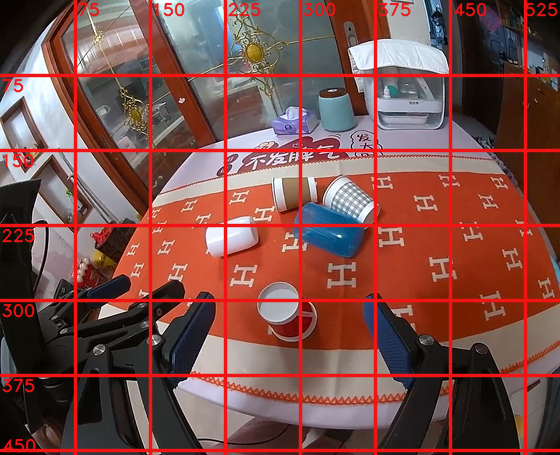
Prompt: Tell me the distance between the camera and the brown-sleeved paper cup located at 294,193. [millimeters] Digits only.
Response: 416

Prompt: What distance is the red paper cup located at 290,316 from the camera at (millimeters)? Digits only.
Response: 241

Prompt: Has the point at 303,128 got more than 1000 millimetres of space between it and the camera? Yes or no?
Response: no

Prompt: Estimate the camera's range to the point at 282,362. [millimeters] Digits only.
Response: 276

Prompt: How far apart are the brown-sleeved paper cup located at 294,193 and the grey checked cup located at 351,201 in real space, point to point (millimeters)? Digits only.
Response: 119

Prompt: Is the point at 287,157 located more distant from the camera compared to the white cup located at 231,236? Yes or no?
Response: yes

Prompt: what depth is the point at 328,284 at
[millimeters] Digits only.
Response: 335

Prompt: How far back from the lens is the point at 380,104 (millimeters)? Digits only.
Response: 506

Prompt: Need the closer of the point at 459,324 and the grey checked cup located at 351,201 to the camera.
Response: point at 459,324

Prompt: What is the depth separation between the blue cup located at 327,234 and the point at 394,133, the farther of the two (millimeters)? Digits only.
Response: 233

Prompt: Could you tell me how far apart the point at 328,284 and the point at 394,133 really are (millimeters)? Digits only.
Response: 548

